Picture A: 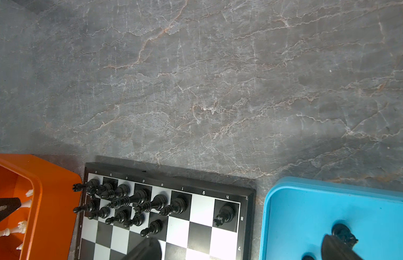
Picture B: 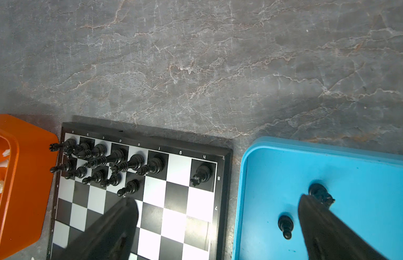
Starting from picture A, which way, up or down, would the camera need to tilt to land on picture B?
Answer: down
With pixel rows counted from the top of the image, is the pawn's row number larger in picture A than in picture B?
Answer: yes
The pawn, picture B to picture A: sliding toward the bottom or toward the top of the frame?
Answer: toward the bottom
